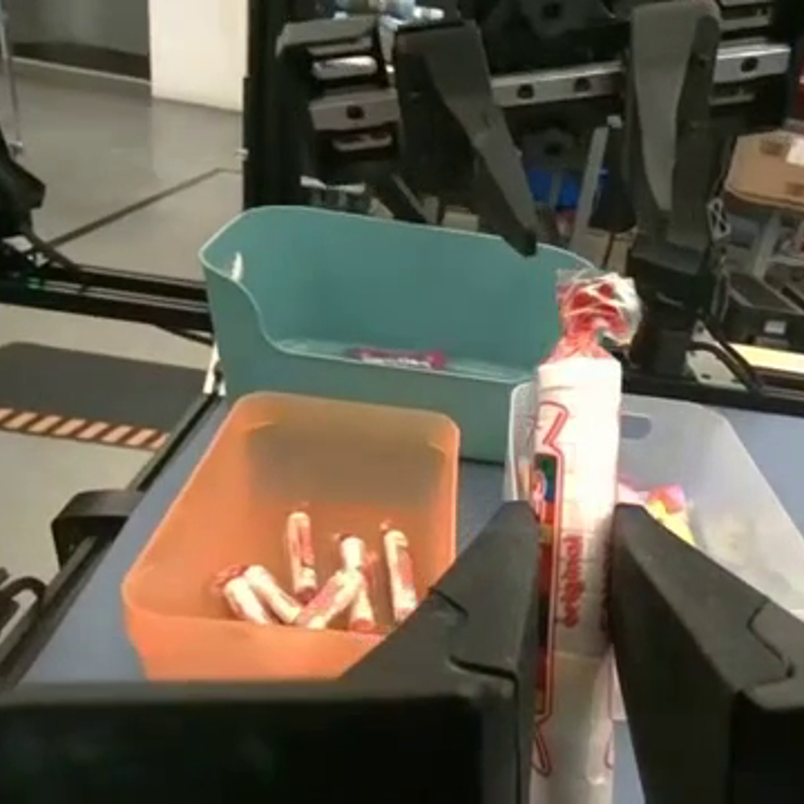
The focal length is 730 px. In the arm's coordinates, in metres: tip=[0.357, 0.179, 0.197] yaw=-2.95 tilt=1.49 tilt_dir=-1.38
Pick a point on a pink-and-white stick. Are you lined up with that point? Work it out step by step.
Pink-and-white stick: at (572, 467)
Where the gripper would land if lowered straight down: (579, 528)
Error right in the picture ≈ -0.003 m
Error up in the picture ≈ -0.004 m
Picture right, in the arm's axes = (cos(yaw), sin(yaw)) = (cos(-2.95), sin(-2.95)) = (-0.982, -0.190)
Picture up, in the arm's axes = (-sin(yaw), cos(yaw)) = (0.190, -0.982)
Move = error right × picture right + error up × picture up = -0.003 × (-0.982, -0.190) + (-0.004) × (0.190, -0.982) = (0.002, 0.004) m
New position = tip + move = (0.357, 0.179) + (0.002, 0.004) = (0.359, 0.183) m
Distance to move = √(0.002² + 0.004²) = 0.004 m
Lined up (within 0.02 m)? 0.004 < 0.02, so yes
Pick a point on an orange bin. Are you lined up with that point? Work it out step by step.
Orange bin: at (293, 525)
Where the gripper would land if lowered straight down: (579, 528)
Error right in the picture ≈ -0.115 m
Error up in the picture ≈ 0.245 m
Picture right, in the arm's axes = (cos(yaw), sin(yaw)) = (cos(-2.95), sin(-2.95)) = (-0.982, -0.190)
Picture up, in the arm's axes = (-sin(yaw), cos(yaw)) = (0.190, -0.982)
Move = error right × picture right + error up × picture up = -0.115 × (-0.982, -0.190) + 0.245 × (0.190, -0.982) = (0.159, -0.219) m
New position = tip + move = (0.357, 0.179) + (0.159, -0.219) = (0.516, -0.040) m
Distance to move = √(0.159² + (-0.219)²) = 0.271 m
Lined up (within 0.02 m)? 0.271 ≥ 0.02, so no
